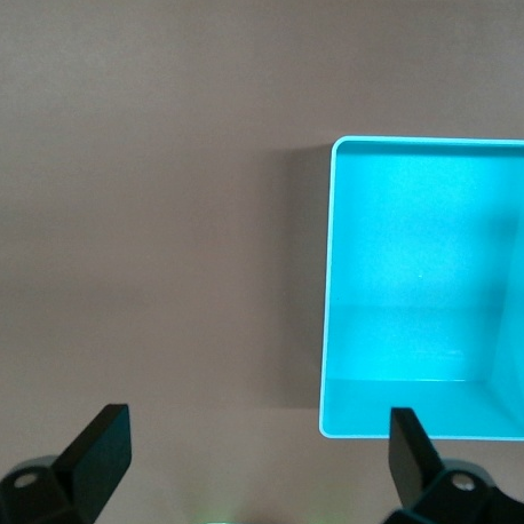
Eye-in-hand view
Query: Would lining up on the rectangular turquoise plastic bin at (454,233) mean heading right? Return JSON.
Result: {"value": true}
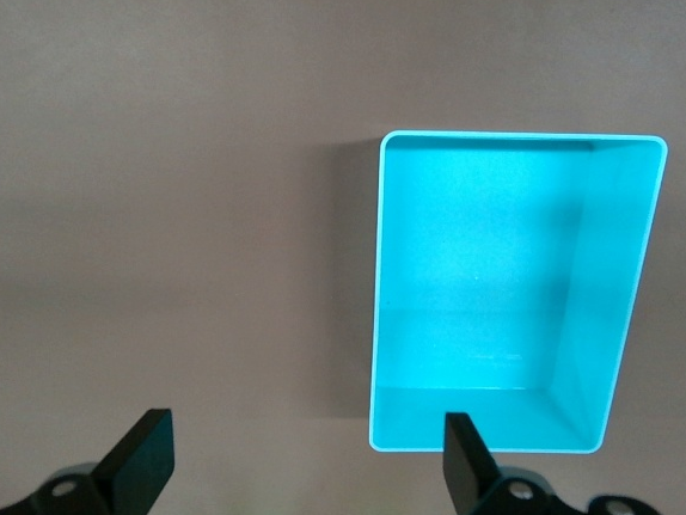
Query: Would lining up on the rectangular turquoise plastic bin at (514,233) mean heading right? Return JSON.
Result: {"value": true}
